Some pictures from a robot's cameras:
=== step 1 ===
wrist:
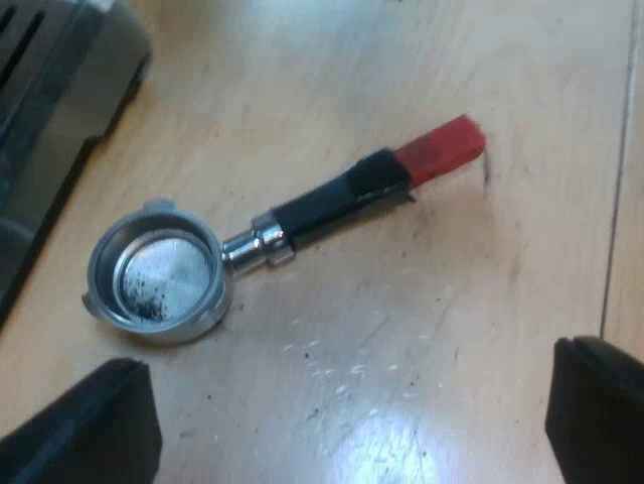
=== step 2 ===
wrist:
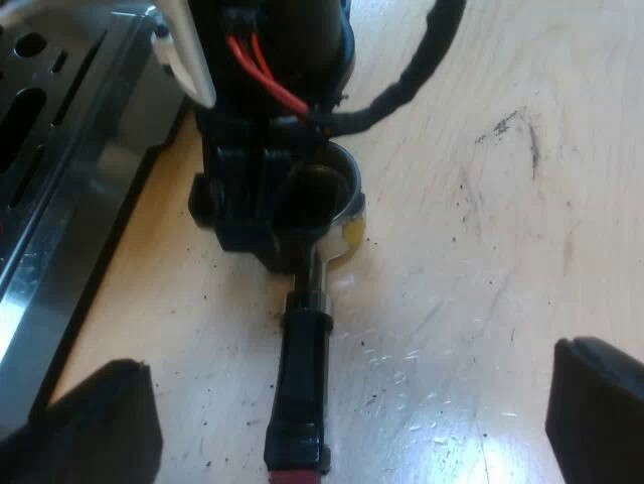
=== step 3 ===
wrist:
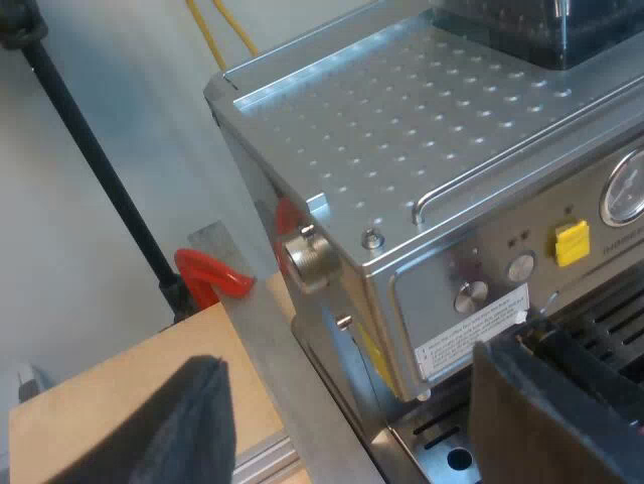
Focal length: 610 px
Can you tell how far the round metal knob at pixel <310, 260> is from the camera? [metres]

0.336 m

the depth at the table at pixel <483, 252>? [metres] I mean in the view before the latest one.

0.318 m

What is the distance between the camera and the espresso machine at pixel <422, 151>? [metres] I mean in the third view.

0.309 m

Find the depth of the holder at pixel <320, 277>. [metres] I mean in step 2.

0.310 m

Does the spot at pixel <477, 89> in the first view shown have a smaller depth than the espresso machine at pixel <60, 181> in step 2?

No

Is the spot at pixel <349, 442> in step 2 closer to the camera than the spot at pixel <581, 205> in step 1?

Yes

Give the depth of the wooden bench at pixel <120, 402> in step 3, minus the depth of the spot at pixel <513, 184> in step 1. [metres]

0.335 m

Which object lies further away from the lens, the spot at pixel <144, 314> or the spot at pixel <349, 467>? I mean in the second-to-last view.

The spot at pixel <144, 314>

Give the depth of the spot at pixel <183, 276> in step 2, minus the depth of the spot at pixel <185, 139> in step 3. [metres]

-0.742 m

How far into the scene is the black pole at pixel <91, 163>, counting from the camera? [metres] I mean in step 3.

0.812 m

